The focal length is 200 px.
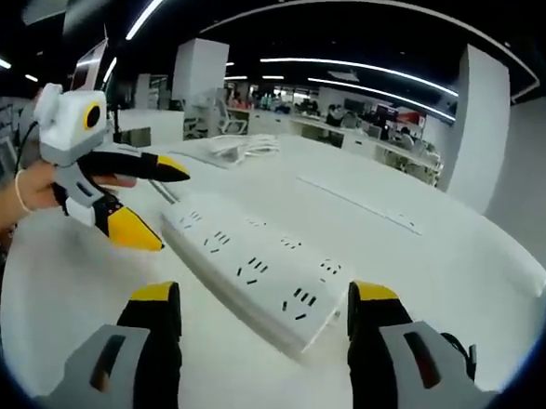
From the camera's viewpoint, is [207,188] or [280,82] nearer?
[207,188]

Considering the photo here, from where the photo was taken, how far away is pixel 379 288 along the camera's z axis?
0.09m

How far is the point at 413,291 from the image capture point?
0.17 meters

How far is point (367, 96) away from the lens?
399.5 cm

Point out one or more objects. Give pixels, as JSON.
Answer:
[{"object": "black cable", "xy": [457, 345]}]

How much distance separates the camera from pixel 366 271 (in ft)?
0.66

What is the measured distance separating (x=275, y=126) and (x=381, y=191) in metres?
2.54

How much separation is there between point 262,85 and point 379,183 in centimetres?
529.8

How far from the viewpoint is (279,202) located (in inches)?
12.63

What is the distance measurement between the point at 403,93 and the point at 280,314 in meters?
5.42

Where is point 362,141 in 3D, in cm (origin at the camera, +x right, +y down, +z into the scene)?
(103.9, -71.8, 203.0)

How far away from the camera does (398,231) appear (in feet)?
0.95

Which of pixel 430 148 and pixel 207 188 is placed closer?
pixel 207 188

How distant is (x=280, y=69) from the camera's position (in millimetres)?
4397

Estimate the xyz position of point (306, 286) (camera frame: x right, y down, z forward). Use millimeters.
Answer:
(25, 61, 137)

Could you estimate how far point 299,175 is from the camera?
1.473 ft

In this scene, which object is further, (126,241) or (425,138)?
(425,138)

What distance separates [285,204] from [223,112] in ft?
11.00
